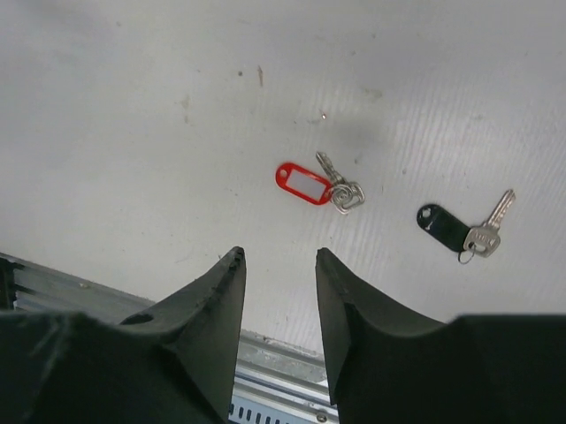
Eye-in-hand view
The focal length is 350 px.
Would it be false to say the red tag seen at [294, 178] is to the left of the black-tagged key seen at [435, 220] from the camera's view? -> no
If the image were rotated 180 degrees, which side of the red tag seen at [294, 178] would the black-tagged key seen at [435, 220] be on, left or right? -> left
